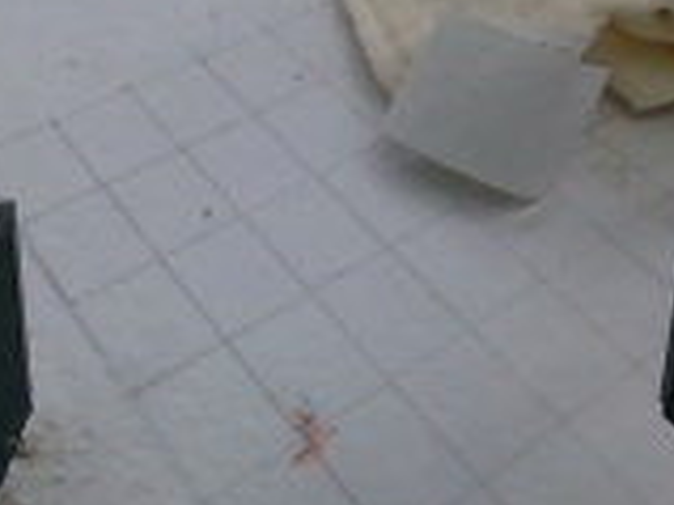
**what is distance of the tag located at <493, 103> to the camera
Report lengths in millimetres. Tell me briefly.**
Looks like 196 millimeters.

**When you look at this photo, can you tell me which of the two, the surface at <103, 405> or the surface at <370, 44>, is positioned farther away from the camera that took it? Answer in a sentence.**
The surface at <370, 44> is farther.

**What's the depth to the surface at <358, 171>? Report lengths in millimetres. Tell me briefly.**
Around 201 millimeters.

